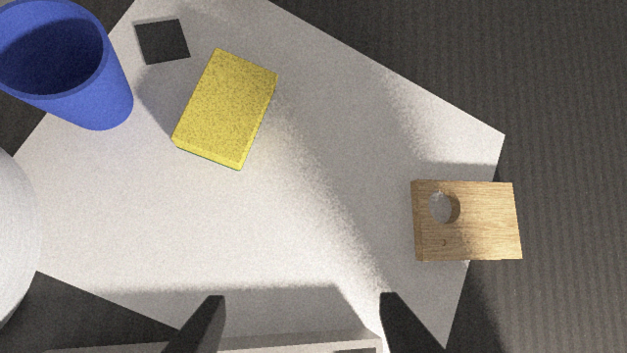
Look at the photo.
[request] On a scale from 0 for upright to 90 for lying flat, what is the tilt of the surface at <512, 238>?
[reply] 90°
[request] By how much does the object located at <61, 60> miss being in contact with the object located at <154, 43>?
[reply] 2.8 cm
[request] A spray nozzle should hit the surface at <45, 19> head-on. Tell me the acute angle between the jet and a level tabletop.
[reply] 6°
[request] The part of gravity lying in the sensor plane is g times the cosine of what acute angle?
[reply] 73°
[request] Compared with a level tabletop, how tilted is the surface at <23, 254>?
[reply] 84°
